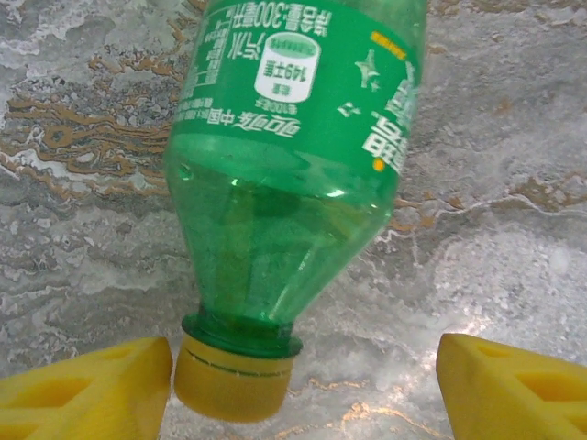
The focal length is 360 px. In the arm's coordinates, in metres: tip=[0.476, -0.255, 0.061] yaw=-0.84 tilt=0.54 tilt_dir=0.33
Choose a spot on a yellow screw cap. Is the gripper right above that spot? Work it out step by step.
Yellow screw cap: pixel (234, 386)
Spot straight below the gripper: (303, 355)
Error right in the picture ≈ -0.018 m
Error up in the picture ≈ -0.002 m
Picture right, in the arm's axes = (cos(yaw), sin(yaw)) = (cos(-0.84), sin(-0.84)) = (0.667, -0.745)
Picture up, in the arm's axes = (-sin(yaw), cos(yaw)) = (0.745, 0.667)
Move = error right * picture right + error up * picture up = -0.018 * (0.667, -0.745) + (-0.002) * (0.745, 0.667) = (-0.013, 0.012) m
Goal = tip + move = (0.476, -0.255) + (-0.013, 0.012) = (0.463, -0.243) m
Length of the move = sqrt((-0.013)^2 + 0.012^2) = 0.018 m
Lined up (within 0.02 m)? 0.018 < 0.02, so yes
